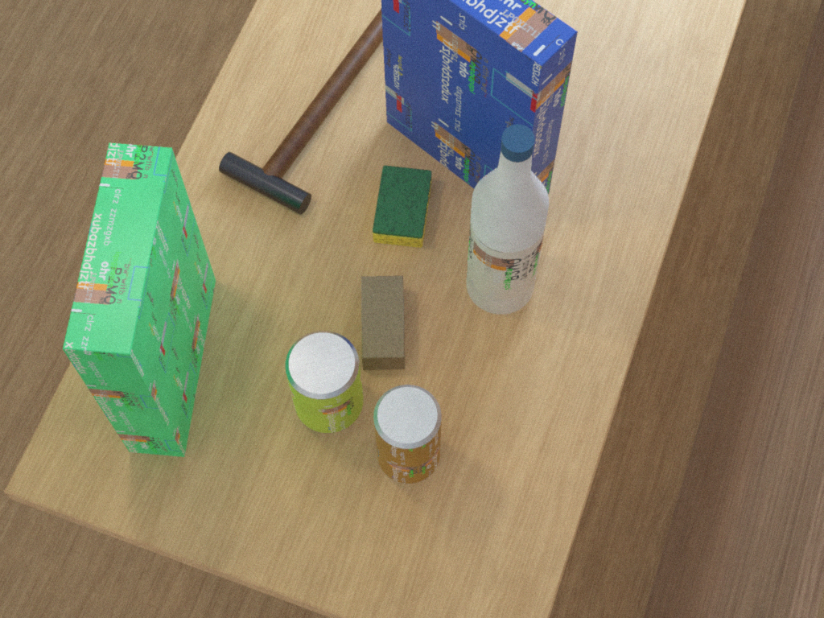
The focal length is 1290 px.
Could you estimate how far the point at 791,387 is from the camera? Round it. 1.3 meters
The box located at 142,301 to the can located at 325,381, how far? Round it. 0.2 meters
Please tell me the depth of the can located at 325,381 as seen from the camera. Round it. 1.3 meters
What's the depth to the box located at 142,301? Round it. 1.1 meters
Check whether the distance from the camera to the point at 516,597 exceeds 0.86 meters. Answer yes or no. yes
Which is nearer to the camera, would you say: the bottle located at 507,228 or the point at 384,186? the bottle located at 507,228
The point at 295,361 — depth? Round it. 1.3 meters
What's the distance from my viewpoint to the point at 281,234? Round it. 1.5 meters
